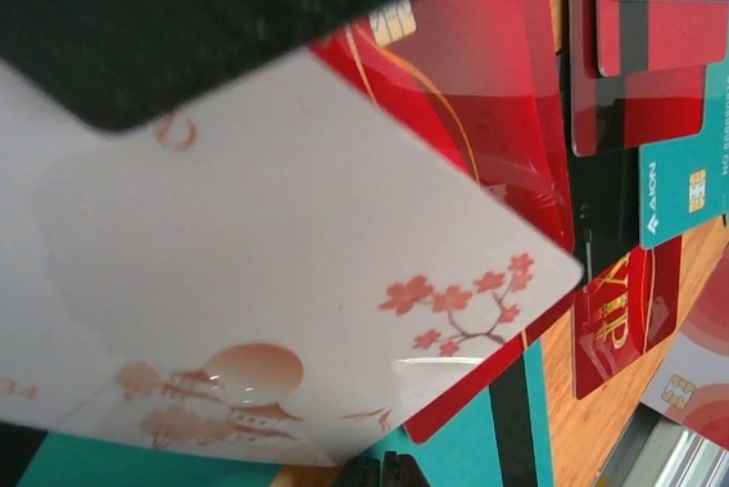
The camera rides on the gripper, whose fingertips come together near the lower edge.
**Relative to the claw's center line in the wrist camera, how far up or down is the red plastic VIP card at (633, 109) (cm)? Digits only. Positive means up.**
6.2

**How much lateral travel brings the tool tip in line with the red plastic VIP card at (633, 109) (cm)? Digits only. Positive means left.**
-5.8

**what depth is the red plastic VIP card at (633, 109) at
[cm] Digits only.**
11.6

